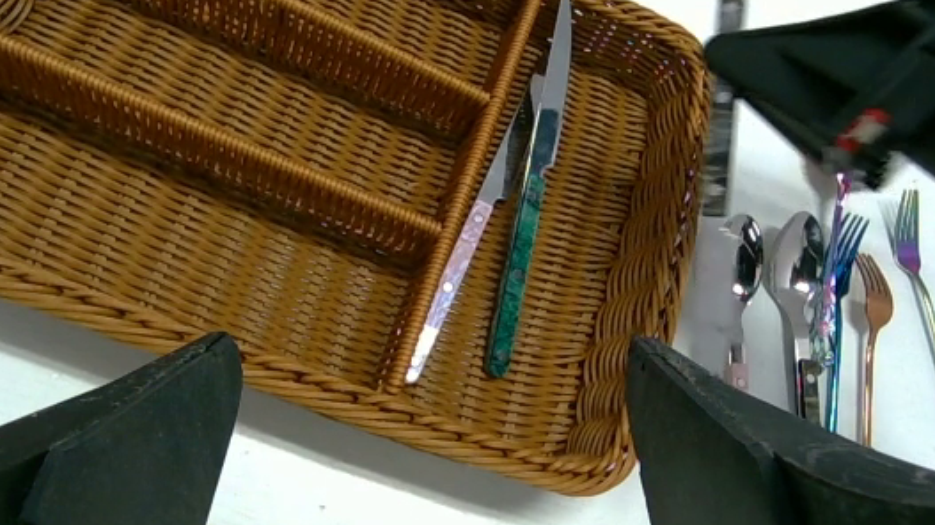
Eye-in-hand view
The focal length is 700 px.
If the gripper moves 200 millimeters in the direction it points, is it still short of the tray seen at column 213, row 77, or not? Return a boolean. True
Tell me whether the jaws would still fall short of the spoon seen at column 793, row 282 once pushed 370 millimeters along their axis. Return a boolean. False
Must the jaws be moved left so they line up with the knife seen at column 549, row 109? Return a boolean. False
Where's the ridged handle seen at column 510, row 300 relative to the claw, left or right? Right.
Sideways adjustment for the tray? My estimate is 134 millimeters left.
